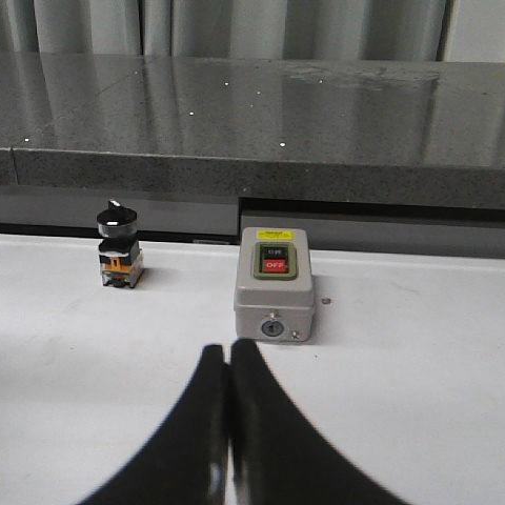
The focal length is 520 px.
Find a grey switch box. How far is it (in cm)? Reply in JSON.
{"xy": [274, 304], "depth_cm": 38.2}
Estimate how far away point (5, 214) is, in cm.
55.8
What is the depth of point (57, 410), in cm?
34.1
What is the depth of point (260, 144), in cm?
52.9
